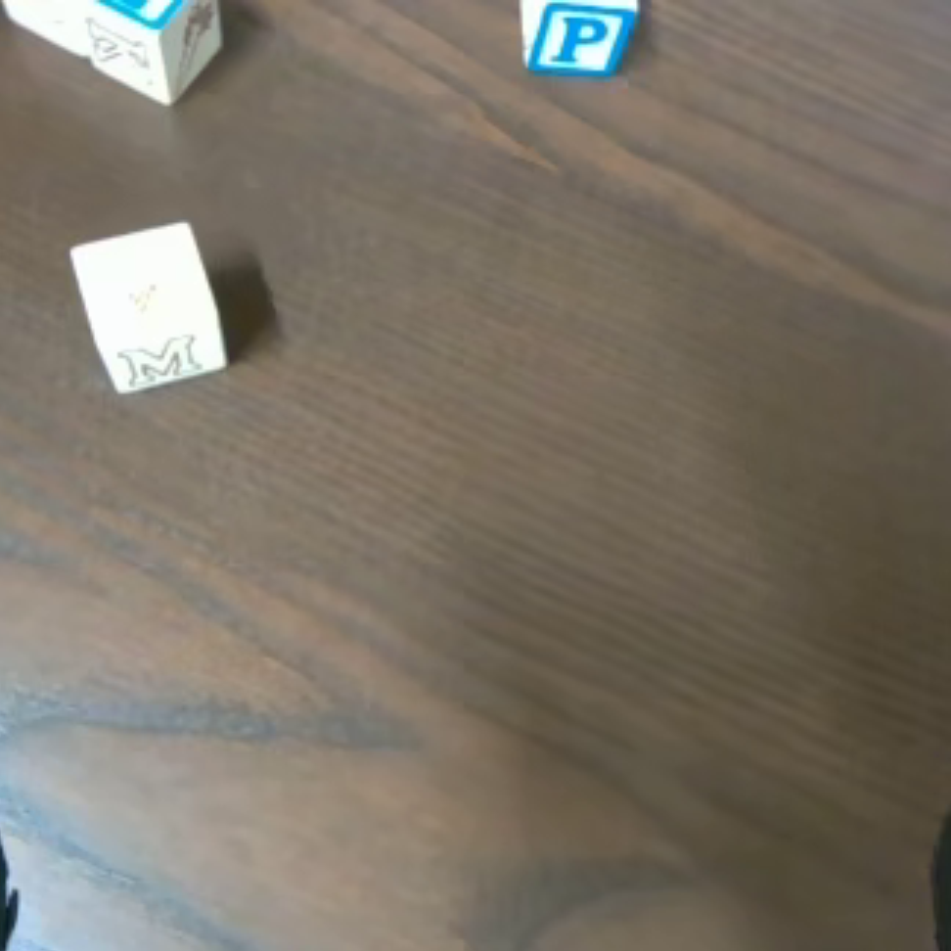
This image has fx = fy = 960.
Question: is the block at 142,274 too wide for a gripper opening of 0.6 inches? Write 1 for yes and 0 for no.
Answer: 1

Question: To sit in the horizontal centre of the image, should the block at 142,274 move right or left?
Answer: right

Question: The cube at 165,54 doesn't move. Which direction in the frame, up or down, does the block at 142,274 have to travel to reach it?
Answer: up

